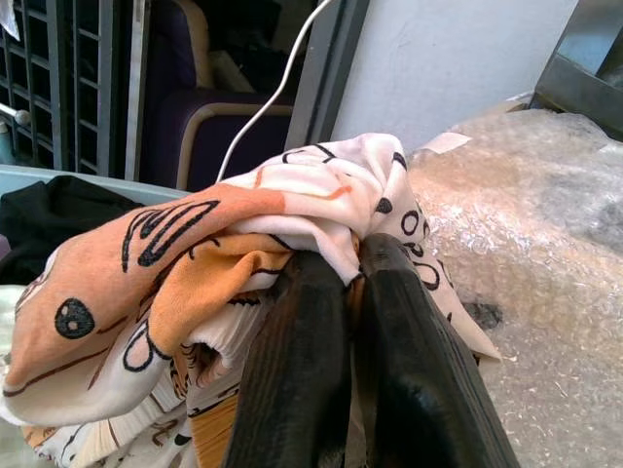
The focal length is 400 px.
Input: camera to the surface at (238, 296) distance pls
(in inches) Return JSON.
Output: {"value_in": 3.2}
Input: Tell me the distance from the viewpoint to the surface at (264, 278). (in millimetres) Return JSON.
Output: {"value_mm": 79}
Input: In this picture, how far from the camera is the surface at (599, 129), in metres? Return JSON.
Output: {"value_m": 0.306}
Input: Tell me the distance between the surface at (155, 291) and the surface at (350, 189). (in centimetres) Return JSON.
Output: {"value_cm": 4.8}
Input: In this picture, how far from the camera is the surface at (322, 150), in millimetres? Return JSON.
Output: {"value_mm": 117}
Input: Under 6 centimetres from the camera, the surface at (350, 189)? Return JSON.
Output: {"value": false}
